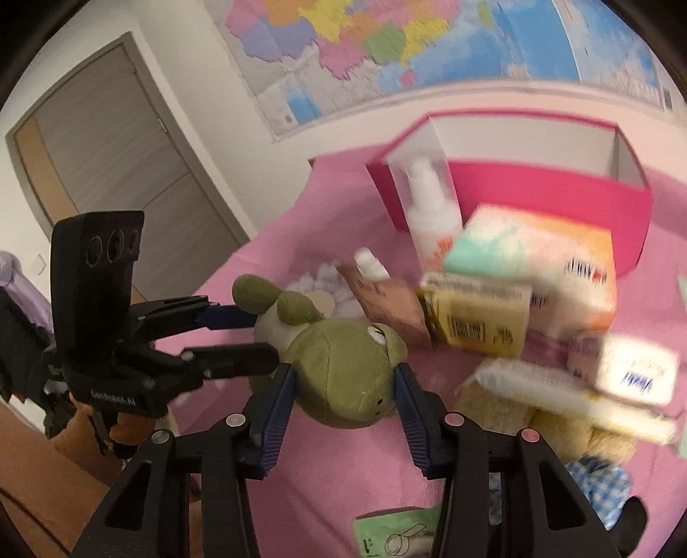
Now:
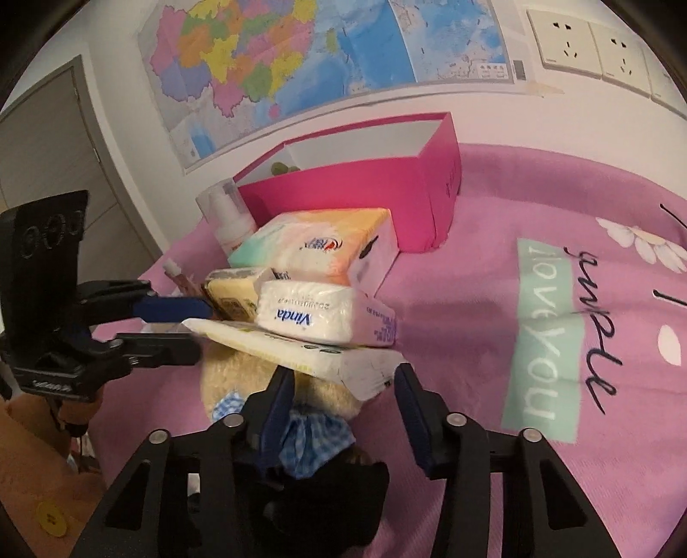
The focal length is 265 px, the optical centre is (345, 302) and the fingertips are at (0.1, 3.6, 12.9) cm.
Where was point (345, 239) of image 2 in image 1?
[607, 268]
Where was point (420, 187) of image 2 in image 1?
[644, 220]
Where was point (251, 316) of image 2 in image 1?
[495, 345]
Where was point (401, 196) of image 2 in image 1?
[626, 223]
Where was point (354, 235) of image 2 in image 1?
[609, 263]
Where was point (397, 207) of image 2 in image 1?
[618, 231]
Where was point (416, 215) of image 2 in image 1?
[631, 243]
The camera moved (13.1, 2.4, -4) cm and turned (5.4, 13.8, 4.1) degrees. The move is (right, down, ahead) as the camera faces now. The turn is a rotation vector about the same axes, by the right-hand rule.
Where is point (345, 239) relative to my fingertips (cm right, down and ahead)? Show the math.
Same point in image 1: (607, 268)
Lens distortion: too large to triangulate
Estimated depth ≈ 18.0 cm
Right of the camera = (x − centre x) × depth / focal length = (345 − 345) × 18.0 / 265 = 0.0 cm
Down from the camera = (y − centre y) × depth / focal length = (239 − 302) × 18.0 / 265 = -4.3 cm
Offset = (right, down, depth) − fingertips = (0.0, -4.3, 18.0) − (0.1, 3.6, 12.9) = (-0.1, -7.9, 5.1) cm
Between the fingers? no
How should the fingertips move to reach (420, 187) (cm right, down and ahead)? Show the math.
Same point in image 1: (644, 220)
Lens distortion: too large to triangulate
Estimated depth ≈ 18.1 cm
Right of the camera ≈ 5.6 cm
Down from the camera ≈ -8.7 cm
Offset = (right, down, depth) − fingertips = (5.6, -8.7, 18.1) − (0.1, 3.6, 12.9) = (5.5, -12.3, 5.2) cm
Between the fingers? no
